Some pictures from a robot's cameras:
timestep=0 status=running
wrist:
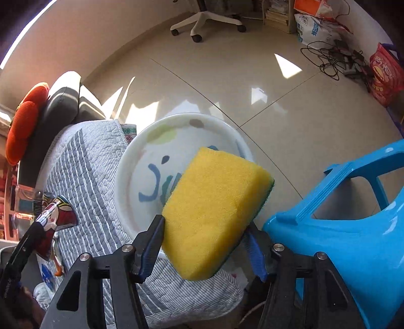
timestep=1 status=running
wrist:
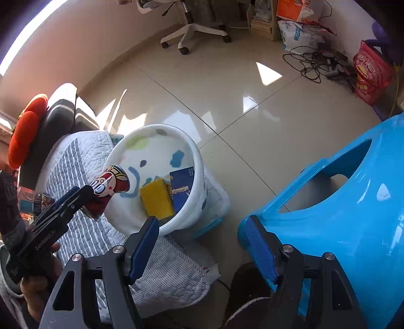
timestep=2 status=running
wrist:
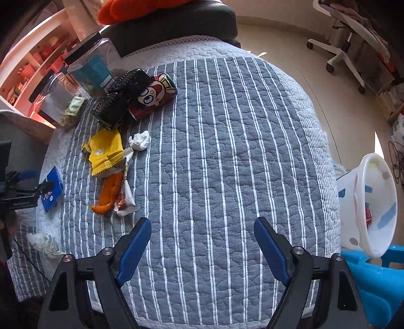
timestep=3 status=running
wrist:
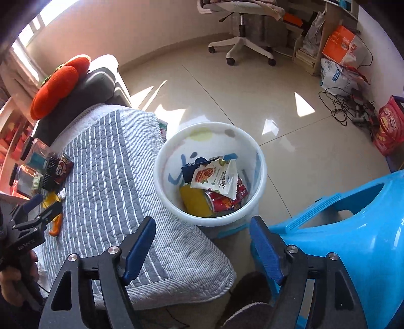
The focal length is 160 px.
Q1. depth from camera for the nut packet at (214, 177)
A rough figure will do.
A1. 319mm

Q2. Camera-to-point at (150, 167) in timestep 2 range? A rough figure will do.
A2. 224mm

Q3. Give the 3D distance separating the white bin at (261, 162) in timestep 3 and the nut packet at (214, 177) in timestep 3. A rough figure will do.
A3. 108mm

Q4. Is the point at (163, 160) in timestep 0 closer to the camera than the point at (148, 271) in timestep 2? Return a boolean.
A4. False

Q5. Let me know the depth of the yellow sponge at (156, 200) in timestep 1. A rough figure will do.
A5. 324mm

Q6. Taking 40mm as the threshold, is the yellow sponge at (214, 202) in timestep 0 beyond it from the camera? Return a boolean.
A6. True

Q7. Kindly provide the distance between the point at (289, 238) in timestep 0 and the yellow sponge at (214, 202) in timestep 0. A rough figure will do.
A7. 247mm

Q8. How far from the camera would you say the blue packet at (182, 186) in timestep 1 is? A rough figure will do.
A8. 335mm

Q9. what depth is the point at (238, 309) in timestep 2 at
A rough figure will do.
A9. 156mm

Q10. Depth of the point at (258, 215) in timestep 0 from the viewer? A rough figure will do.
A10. 437mm

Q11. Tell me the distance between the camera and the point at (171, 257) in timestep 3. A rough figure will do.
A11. 234mm

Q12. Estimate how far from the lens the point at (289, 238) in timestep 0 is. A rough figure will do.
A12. 253mm

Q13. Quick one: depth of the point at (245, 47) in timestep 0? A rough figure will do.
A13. 619mm

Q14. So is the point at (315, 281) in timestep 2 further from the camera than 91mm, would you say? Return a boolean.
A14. True

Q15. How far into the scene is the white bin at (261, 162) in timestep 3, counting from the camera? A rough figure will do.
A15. 242mm

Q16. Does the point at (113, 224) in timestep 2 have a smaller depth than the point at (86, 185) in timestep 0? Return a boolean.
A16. True

